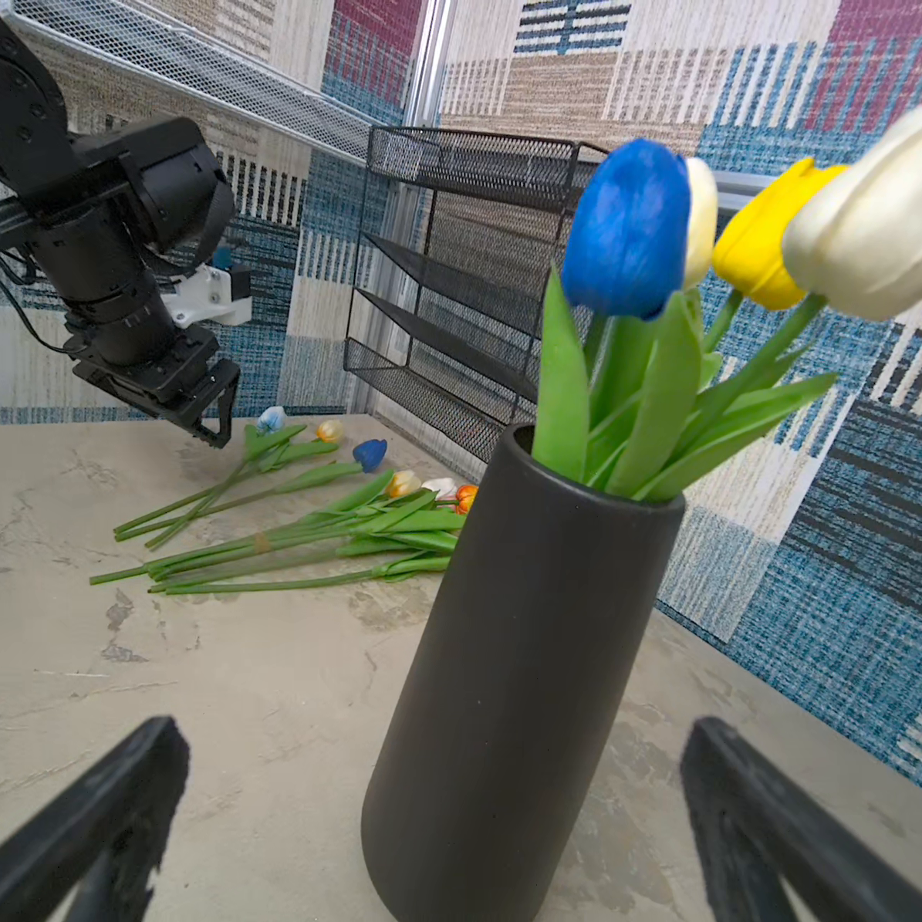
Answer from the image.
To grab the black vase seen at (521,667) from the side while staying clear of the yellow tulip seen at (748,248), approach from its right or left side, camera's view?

Left.

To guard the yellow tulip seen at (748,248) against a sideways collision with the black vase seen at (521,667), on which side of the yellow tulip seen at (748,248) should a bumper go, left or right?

Left.

